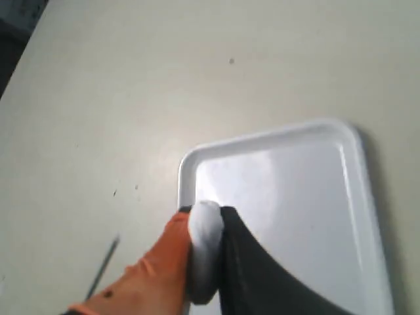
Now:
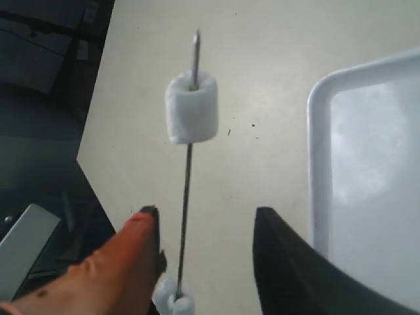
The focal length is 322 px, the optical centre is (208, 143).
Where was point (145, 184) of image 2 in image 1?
[20, 248]
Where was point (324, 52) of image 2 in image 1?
[194, 130]
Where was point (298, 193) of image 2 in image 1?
hidden
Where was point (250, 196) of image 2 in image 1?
[127, 254]
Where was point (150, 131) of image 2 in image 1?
[34, 192]
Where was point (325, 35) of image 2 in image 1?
[195, 118]
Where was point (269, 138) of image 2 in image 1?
[148, 198]
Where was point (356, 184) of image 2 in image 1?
hidden
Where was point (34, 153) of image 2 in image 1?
out of view
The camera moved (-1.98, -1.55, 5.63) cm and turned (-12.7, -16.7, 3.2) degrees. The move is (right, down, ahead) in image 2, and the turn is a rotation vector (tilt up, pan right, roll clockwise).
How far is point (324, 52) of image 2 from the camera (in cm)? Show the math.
Match in image 1: (194, 130)
Lens distortion: small
Corrected for the turn = (194, 130) rotated by (12.7, 16.7, -3.2) degrees = (288, 53)
Disparity in x = 288 - 324 = -36 px
Pixels from centre = 288 - 208 = 80 px
Depth = (focal length * move right - pixels from centre * move ahead) / disparity = (322 * (-1.98) - 80 * 5.63) / (-36) = (-637.56 - 450.4) / (-36) = -1087.96 / (-36) = 30.2 cm
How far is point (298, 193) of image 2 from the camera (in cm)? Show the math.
Match in image 1: hidden, so can't triangulate
Depth by eye: about 31.4 cm
